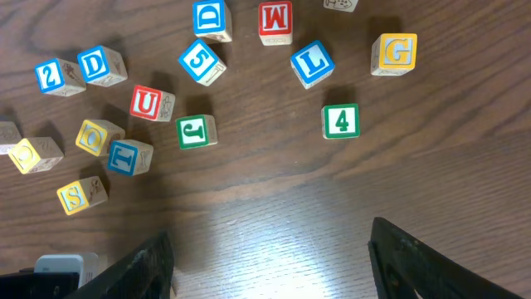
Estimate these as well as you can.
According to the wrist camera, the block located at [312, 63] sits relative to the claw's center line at four centimetres up.
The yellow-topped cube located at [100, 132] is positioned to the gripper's left.
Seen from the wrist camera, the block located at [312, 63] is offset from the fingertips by four centimetres right.
